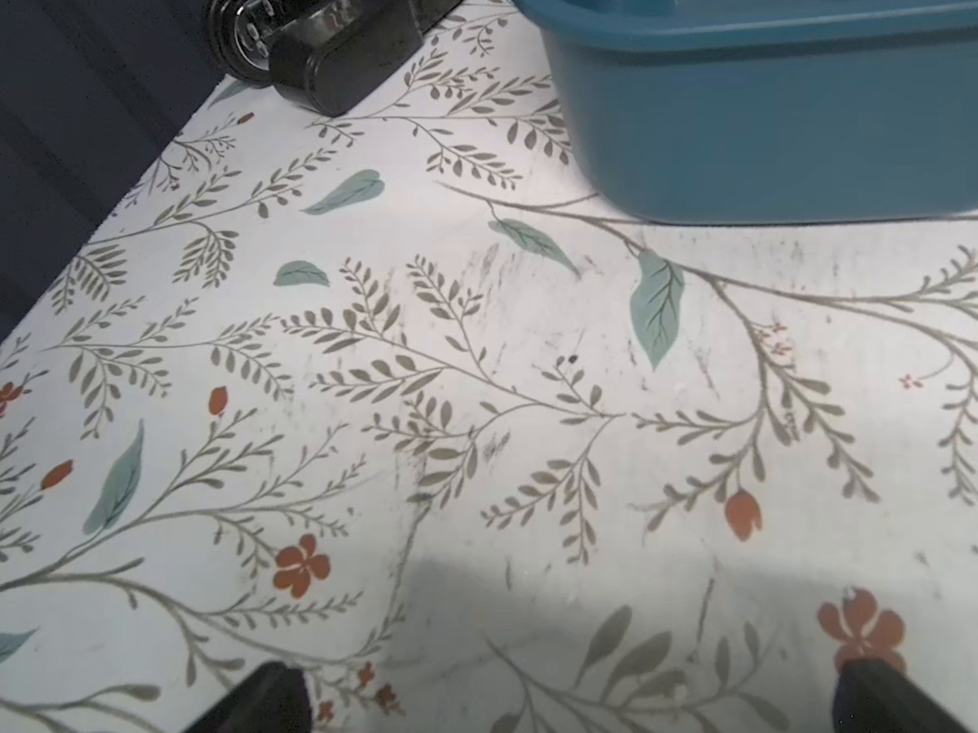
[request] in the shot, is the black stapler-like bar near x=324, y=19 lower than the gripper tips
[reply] no
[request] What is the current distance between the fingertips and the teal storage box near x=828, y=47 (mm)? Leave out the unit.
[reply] 127
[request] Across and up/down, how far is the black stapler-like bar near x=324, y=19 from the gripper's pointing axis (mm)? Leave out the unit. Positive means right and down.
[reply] [-101, -104]
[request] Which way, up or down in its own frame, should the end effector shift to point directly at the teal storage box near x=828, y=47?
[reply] up
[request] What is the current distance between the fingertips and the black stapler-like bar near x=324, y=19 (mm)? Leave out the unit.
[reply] 255
